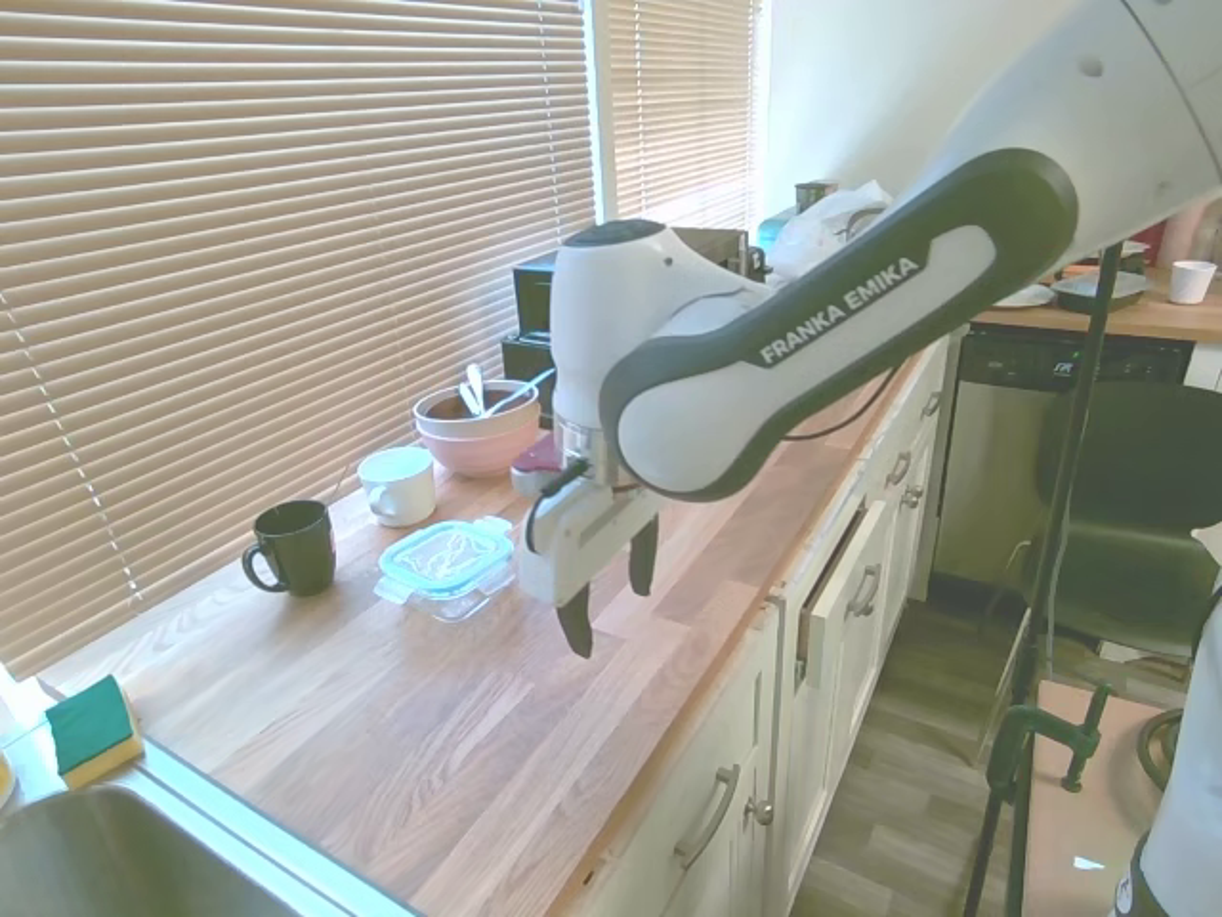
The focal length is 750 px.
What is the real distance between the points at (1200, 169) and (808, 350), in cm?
18.1
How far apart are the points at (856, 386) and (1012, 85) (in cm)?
15.2
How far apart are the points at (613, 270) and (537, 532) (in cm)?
18.6
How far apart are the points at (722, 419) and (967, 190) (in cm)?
15.2
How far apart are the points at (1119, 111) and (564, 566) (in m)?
0.405
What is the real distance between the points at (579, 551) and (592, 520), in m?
0.025
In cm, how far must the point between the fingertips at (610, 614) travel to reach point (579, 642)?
4.8
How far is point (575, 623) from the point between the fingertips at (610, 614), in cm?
6.2
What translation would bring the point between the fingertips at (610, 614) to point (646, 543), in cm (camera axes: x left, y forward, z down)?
-3.2, -0.6, -6.5
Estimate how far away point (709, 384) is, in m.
0.393
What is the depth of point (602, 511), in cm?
57.5
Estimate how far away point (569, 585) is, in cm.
56.1
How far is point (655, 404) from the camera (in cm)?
40.4
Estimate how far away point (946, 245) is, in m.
0.338
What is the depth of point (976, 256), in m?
0.337
